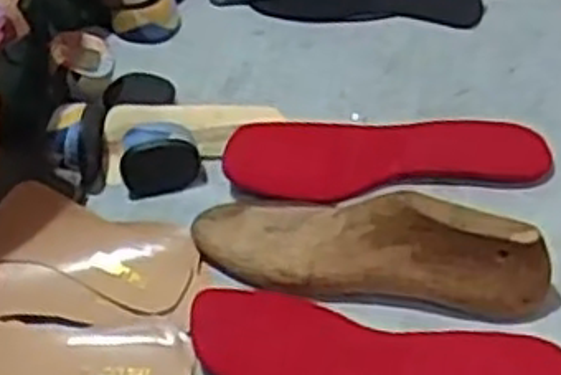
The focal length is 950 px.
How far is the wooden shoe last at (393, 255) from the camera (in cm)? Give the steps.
Edge pixels: (190, 226), (552, 269)
True size ≈ 24.9 cm
Size in the image = √((552 - 190)² + (269 - 226)²) = 365 px
Depth = focal length · true size / size in the image = 950 · 24.9 / 365 = 64.8 cm
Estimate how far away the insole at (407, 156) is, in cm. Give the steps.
Edge pixels: (222, 161), (553, 161)
True size ≈ 25.9 cm
Size in the image = 553 - 222 = 331 px
Depth = focal length · true size / size in the image = 950 · 25.9 / 331 = 74.3 cm
